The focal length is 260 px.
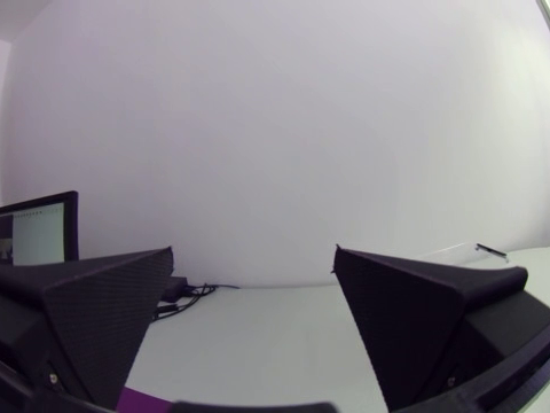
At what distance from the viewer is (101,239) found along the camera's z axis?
954mm

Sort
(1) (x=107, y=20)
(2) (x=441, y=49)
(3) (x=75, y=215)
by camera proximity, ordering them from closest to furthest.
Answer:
(3) (x=75, y=215) → (2) (x=441, y=49) → (1) (x=107, y=20)

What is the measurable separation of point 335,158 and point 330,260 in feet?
1.109

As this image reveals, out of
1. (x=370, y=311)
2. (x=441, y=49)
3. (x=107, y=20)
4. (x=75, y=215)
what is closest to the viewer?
(x=370, y=311)

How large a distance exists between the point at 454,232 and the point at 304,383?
0.719 m

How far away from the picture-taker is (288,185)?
2.718ft

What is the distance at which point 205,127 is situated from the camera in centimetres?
82.1

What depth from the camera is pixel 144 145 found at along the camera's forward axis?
850mm

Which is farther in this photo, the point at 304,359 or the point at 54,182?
the point at 54,182

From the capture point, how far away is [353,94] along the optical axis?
29.48 inches

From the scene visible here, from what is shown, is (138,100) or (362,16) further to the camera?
(138,100)

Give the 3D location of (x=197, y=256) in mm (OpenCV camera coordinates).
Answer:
(-282, 187, 917)

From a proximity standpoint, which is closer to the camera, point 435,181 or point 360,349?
point 360,349

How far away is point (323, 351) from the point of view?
1.698 ft

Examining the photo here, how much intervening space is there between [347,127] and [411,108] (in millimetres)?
240

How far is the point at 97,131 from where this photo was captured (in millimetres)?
853

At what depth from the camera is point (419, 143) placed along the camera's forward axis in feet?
2.447

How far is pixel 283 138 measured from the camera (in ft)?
2.635

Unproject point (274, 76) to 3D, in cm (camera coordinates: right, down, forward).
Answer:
(0.4, -41.8, 76.3)

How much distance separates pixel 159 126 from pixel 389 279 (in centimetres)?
93.0

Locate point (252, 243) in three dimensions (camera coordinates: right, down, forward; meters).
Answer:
(-0.075, 0.128, 0.881)

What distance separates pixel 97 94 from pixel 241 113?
0.641m

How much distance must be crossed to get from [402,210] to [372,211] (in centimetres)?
10.6
